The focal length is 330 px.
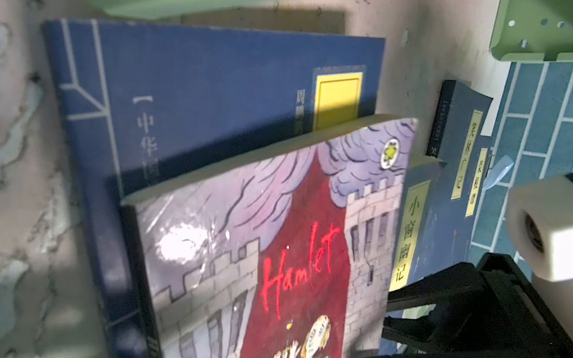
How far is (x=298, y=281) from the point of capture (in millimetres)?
121

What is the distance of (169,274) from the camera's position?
0.079m

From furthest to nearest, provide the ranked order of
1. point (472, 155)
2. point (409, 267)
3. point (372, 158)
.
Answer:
point (472, 155) → point (409, 267) → point (372, 158)

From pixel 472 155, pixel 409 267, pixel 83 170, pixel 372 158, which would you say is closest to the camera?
pixel 83 170

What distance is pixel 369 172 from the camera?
0.138 metres

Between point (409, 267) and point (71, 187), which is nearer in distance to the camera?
point (71, 187)

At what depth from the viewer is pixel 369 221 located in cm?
14.9

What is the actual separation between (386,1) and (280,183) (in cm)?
13.4

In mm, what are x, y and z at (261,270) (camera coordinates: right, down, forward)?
(-9, 27, 104)

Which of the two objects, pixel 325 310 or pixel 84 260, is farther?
pixel 325 310

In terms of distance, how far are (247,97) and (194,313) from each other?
0.193 feet

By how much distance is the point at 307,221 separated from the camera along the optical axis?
0.116 metres

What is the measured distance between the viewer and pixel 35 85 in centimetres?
6.4

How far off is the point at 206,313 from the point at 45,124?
0.060 m

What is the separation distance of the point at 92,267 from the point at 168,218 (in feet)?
0.081

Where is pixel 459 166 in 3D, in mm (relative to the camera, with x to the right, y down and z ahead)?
(185, -10, 390)

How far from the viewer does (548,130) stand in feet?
2.232

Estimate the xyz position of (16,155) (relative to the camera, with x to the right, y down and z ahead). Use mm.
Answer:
(-56, -5, 63)

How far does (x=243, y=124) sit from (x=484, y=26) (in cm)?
40.0

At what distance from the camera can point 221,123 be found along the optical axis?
3.63 inches

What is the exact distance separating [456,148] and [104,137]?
1.189 feet

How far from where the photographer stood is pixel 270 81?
0.104 metres

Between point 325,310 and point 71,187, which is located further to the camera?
point 325,310
